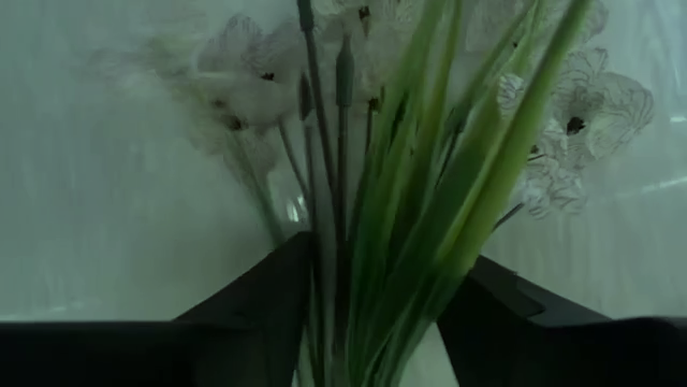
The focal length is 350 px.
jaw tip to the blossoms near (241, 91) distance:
0.066 m.
